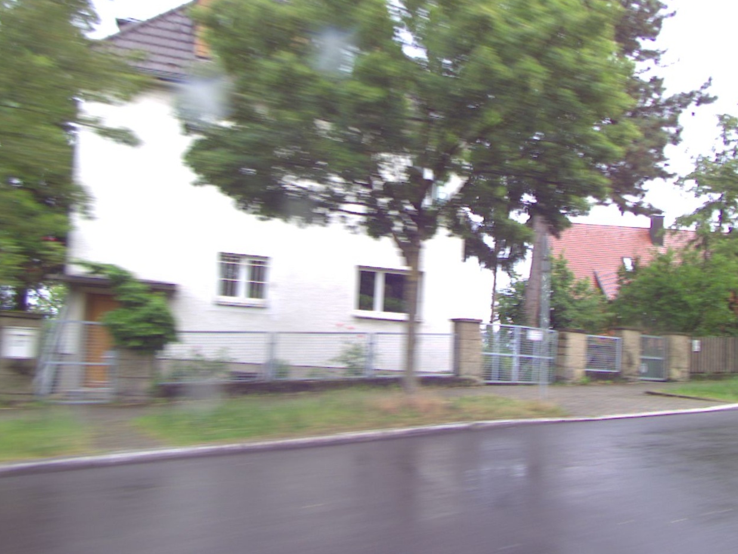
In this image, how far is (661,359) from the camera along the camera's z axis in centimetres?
1661

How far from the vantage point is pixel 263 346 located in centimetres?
1436

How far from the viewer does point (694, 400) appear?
437 inches

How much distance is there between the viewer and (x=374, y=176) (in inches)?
404

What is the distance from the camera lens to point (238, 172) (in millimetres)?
7942

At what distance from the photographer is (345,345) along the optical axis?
583 inches

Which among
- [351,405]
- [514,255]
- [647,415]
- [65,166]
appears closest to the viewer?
[65,166]

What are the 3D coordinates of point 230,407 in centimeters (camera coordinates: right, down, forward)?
(-188, 171, 793)

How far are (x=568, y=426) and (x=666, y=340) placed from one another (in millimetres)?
9878

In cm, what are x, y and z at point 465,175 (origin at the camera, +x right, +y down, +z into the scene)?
(156, -158, 963)

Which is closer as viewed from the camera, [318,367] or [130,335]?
[130,335]

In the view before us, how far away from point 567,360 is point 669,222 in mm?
10139

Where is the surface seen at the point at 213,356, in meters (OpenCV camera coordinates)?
(-3.24, 1.59, 12.26)

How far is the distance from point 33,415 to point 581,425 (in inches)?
290

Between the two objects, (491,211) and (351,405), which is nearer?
(351,405)

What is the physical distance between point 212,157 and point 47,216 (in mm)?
7616

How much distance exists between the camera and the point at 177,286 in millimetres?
13997

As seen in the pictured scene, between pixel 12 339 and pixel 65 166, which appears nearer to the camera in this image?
pixel 65 166

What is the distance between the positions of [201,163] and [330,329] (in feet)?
18.3

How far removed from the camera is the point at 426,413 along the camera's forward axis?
8491 millimetres

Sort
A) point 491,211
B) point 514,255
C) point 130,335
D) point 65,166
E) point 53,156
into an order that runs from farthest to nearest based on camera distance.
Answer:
point 514,255 > point 491,211 > point 130,335 > point 65,166 > point 53,156

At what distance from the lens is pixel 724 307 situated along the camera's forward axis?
684 inches

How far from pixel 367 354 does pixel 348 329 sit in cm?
76
